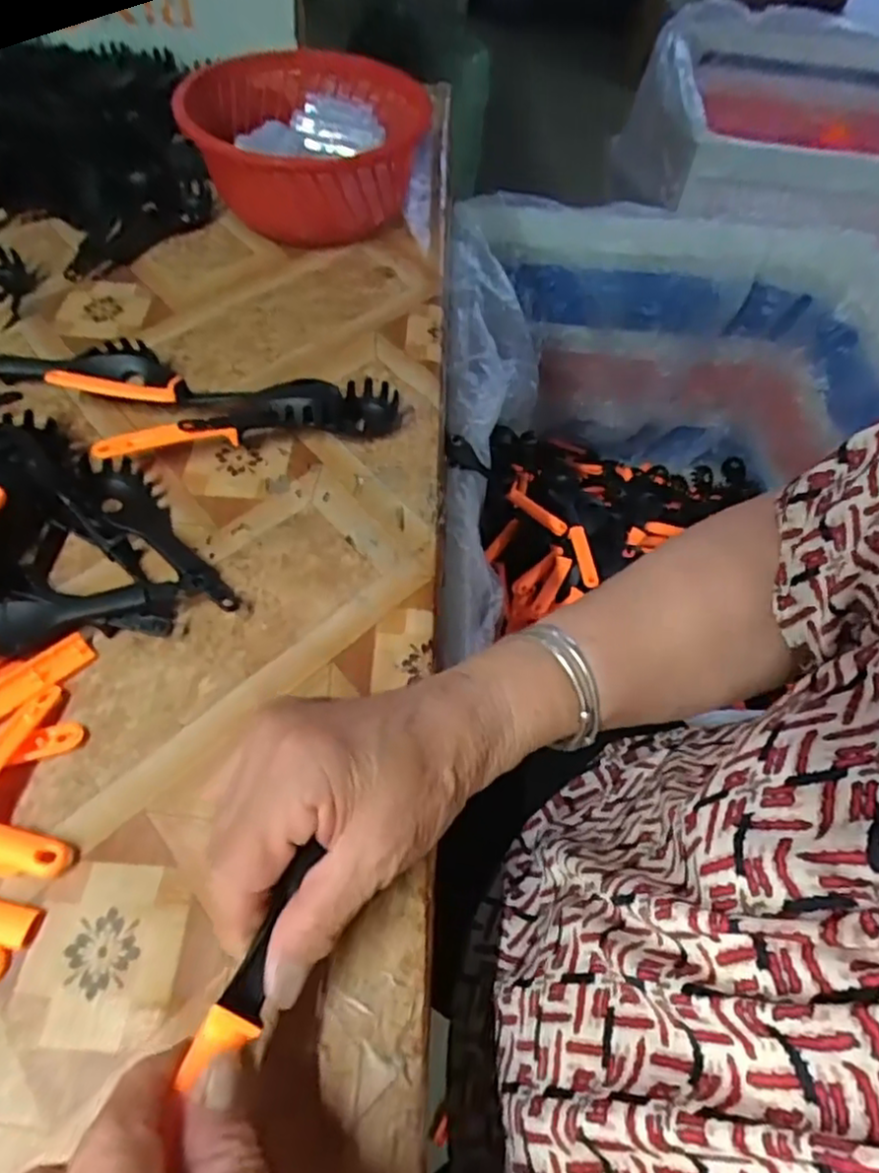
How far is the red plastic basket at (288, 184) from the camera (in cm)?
54.7
